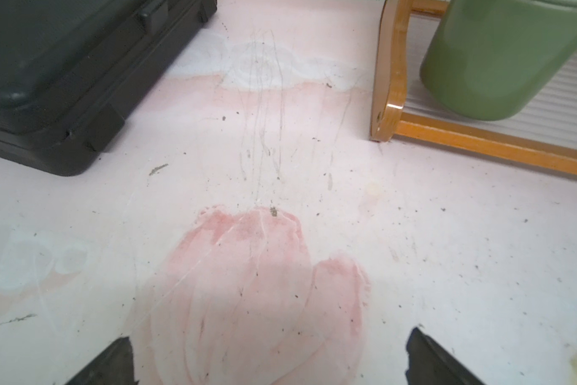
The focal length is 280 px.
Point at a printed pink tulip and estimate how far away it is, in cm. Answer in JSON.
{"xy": [254, 296], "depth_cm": 14.8}
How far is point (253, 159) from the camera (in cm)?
19.6
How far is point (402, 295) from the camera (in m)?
0.151
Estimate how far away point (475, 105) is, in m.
0.187
